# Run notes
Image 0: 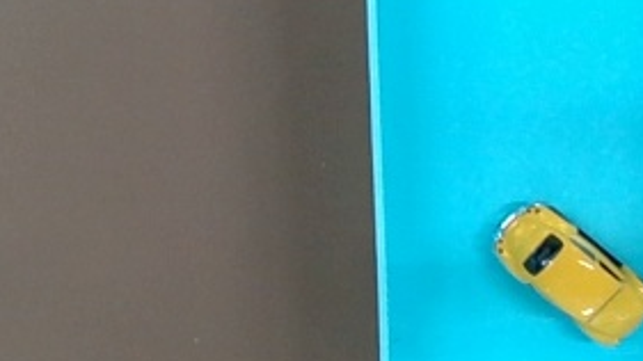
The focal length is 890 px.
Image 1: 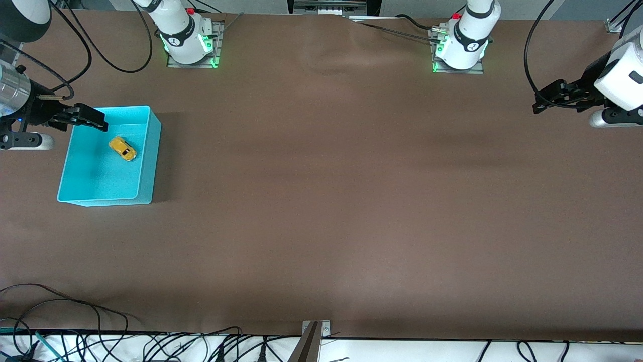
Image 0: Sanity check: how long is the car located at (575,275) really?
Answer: 10.1 centimeters
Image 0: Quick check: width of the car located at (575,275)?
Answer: 4.4 centimeters
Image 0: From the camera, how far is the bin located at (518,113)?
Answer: 52.9 centimeters
